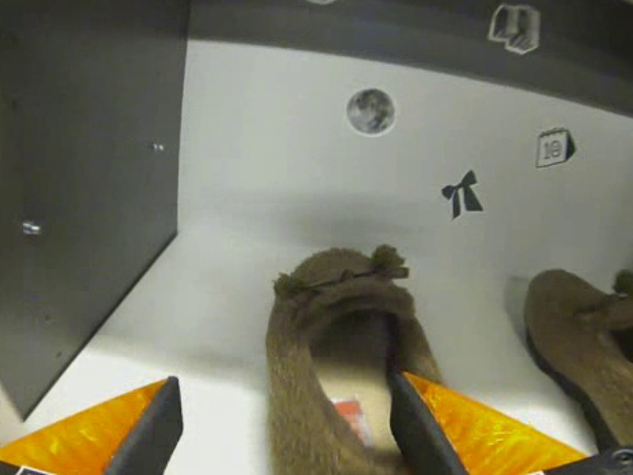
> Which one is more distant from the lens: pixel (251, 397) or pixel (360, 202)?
Pixel (360, 202) is farther.
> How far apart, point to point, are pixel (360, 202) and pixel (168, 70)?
I'd say 19.8 cm.
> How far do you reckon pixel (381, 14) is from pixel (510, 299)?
Best guess: 29.2 cm.
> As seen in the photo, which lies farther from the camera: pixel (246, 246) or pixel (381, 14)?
It's pixel (246, 246).
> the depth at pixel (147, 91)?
The camera is 26.2 cm from pixel (147, 91).
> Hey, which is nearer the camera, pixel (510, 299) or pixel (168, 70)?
Pixel (168, 70) is closer to the camera.
